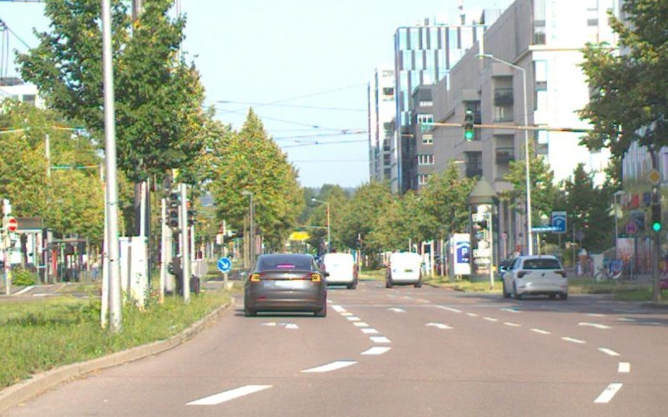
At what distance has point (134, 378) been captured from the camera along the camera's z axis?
2888 centimetres

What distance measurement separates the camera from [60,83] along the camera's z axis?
44.6 meters

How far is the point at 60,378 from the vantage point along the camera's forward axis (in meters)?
26.7

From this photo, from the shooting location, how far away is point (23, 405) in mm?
23525

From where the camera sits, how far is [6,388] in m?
24.7
